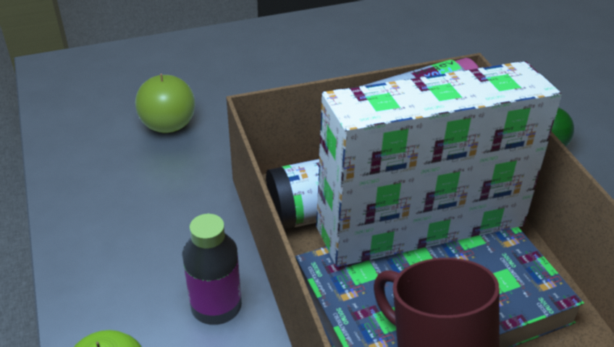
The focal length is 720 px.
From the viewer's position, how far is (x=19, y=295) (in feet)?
6.273

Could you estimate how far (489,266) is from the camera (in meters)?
0.709

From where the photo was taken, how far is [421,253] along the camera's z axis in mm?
720

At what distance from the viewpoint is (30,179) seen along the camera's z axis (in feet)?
2.776

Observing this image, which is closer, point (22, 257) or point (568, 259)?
point (568, 259)

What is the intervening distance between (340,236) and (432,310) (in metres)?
0.107

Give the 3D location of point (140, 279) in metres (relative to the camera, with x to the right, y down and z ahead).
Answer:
(-0.169, 0.108, 0.736)

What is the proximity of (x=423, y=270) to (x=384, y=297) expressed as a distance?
5.0 centimetres

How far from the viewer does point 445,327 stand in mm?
544

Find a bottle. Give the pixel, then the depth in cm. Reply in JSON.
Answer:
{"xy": [211, 271], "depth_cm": 64.3}

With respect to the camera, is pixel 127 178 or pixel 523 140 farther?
pixel 127 178

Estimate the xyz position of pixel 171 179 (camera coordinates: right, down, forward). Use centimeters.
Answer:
(-15.8, 0.7, 84.8)

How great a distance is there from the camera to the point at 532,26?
1119mm

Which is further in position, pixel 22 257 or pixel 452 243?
pixel 22 257

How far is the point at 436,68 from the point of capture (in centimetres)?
75.9

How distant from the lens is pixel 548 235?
2.512ft

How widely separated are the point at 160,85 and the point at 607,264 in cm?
53.4

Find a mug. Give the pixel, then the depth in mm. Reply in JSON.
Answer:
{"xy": [442, 297], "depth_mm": 628}

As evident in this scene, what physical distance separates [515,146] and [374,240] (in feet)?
0.517

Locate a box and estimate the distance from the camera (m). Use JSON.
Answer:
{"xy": [430, 159], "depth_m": 0.646}
